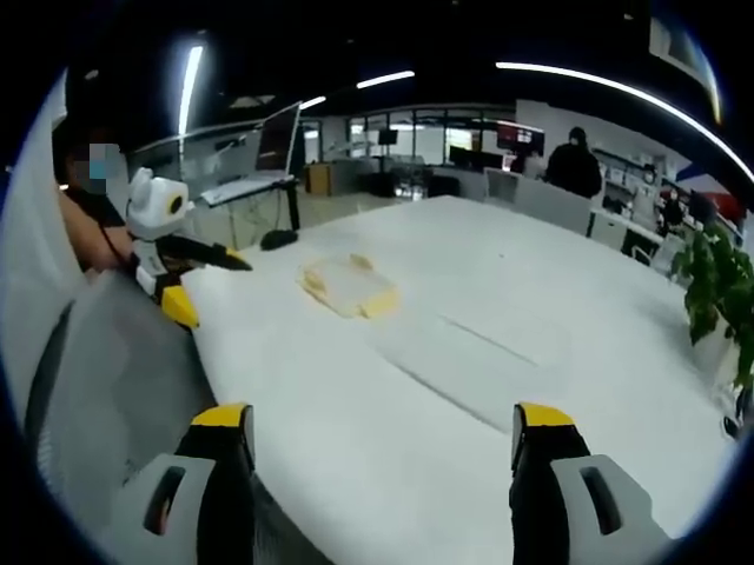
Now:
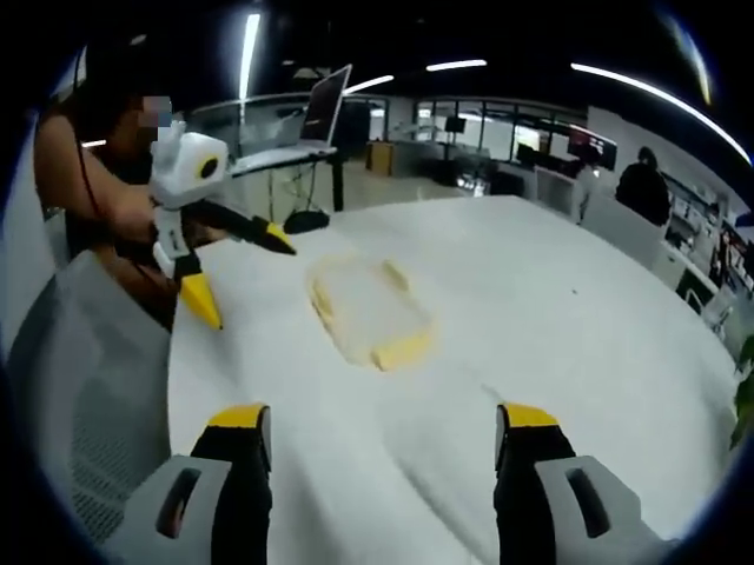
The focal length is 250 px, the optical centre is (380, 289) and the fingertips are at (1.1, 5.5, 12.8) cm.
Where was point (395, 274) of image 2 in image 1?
[361, 260]
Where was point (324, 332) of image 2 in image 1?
[318, 304]
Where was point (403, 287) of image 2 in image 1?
[369, 267]
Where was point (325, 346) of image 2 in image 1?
[321, 312]
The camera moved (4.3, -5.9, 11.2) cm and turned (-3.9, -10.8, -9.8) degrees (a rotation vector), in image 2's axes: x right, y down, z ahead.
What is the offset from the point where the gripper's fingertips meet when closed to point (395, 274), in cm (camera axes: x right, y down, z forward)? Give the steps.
Match in image 1: (361, 260)
Lens distortion: small
With the camera's turn undone = (361, 260) rotated by (3.9, 10.8, 9.8) degrees = (415, 244)
Disparity in y = 244 - 274 = -30 px
Pixels from centre = 244 - 289 = -45 px
Depth = (focal length * move down - pixels from centre * move ahead) / disparity = (250 * (-5.9) - (-45) * 11.2) / (-30) = (-1475 - (-504)) / (-30) = -971 / (-30) = 32.4 cm
Right of the camera = (x - centre x) * depth / focal length = (395 - 380) * 32.4 / 250 = 1.9 cm
Down from the camera = (y - centre y) * depth / focal length = (274 - 289) * 32.4 / 250 = -1.9 cm
Offset = (right, down, depth) - fingertips = (1.9, -1.9, 32.4) - (1.1, 5.5, 12.8) = (0.8, -7.4, 19.6) cm
If I closed now, would that point be between the fingertips? no
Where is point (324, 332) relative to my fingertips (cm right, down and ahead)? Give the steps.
Match in image 1: (318, 304)
Lens distortion: small
With the camera's turn undone = (318, 304) rotated by (3.9, 10.8, 9.8) degrees = (366, 280)
Disparity in y = 280 - 332 = -52 px
Pixels from centre = 280 - 289 = -9 px
Depth = (focal length * move down - pixels from centre * move ahead) / disparity = (250 * (-5.9) - (-9) * 11.2) / (-52) = (-1475 - (-100.8)) / (-52) = -1374.2 / (-52) = 26.4 cm
Right of the camera ~ -6.1 cm
Down from the camera ~ 4.6 cm
Offset = (right, down, depth) - fingertips = (-6.1, 4.6, 26.4) - (1.1, 5.5, 12.8) = (-7.2, -0.9, 13.6) cm
If I closed now, would that point be between the fingertips? no
